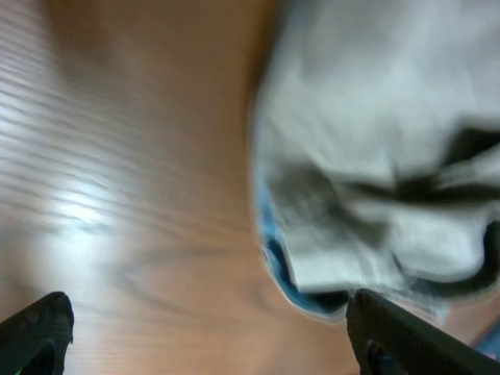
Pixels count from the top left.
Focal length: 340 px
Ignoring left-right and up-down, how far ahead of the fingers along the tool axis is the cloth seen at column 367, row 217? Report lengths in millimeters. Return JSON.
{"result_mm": 101}
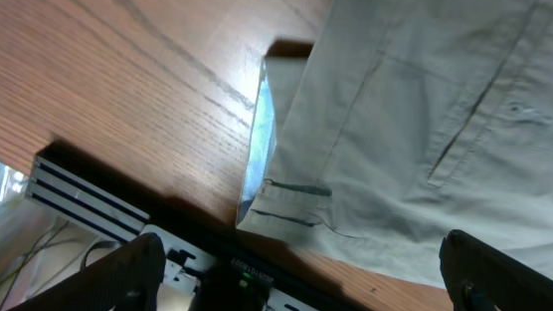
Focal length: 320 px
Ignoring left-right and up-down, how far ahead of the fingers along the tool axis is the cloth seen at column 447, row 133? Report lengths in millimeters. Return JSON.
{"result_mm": 129}
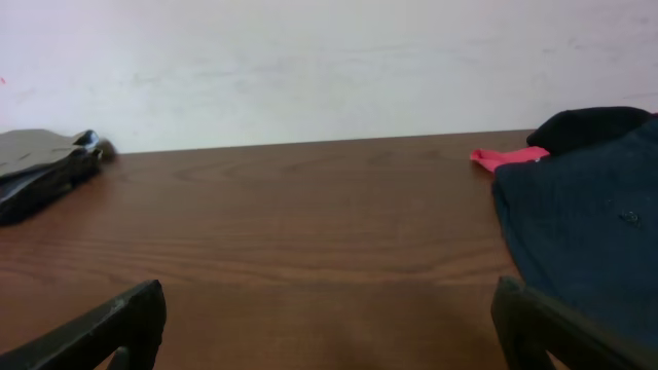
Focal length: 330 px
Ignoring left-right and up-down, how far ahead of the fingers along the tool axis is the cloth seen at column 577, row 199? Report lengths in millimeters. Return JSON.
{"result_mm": 244}
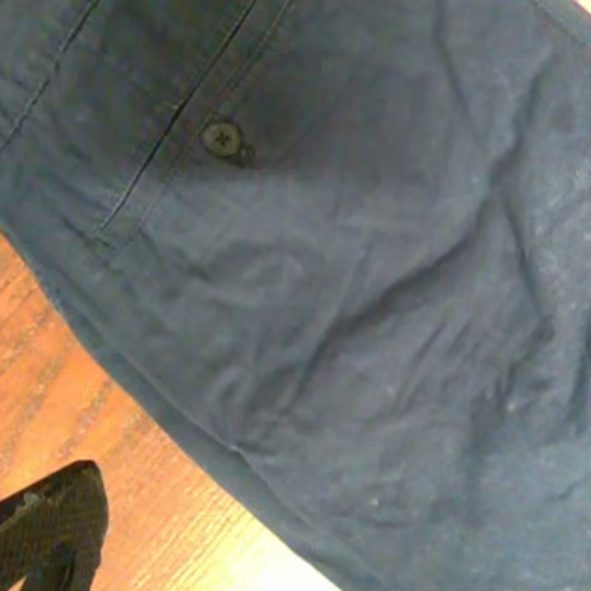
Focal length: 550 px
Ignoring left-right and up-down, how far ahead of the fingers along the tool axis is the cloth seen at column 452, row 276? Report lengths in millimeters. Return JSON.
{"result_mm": 161}
